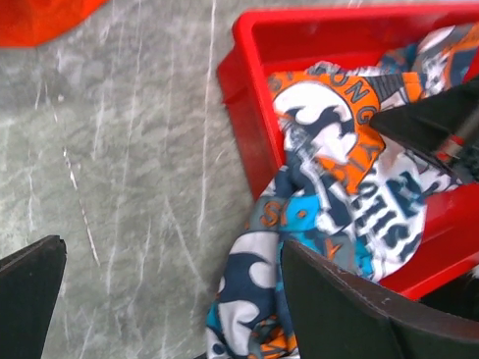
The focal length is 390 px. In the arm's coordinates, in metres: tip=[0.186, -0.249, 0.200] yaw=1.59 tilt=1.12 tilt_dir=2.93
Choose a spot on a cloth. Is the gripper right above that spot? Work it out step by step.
Cloth: pixel (323, 194)
Spot straight below the gripper: (83, 260)
Offset right in the image ≈ 0.165 m
Offset up in the image ≈ 0.054 m
Image right, in the arm's axes = (cos(yaw), sin(yaw)) = (cos(1.59), sin(1.59)) = (-0.019, 1.000)
Image up, in the arm's axes = (-sin(yaw), cos(yaw)) = (-1.000, -0.019)
Move = offset right × image right + offset up × image up = 0.165 × (-0.019, 1.000) + 0.054 × (-1.000, -0.019) = (-0.057, 0.164) m
New position = tip + move = (0.186, -0.249) + (-0.057, 0.164) = (0.129, -0.085) m
Length of the move = √((-0.057)² + 0.164²) = 0.174 m
Lined up (within 0.02 m)? 0.174 ≥ 0.02, so no
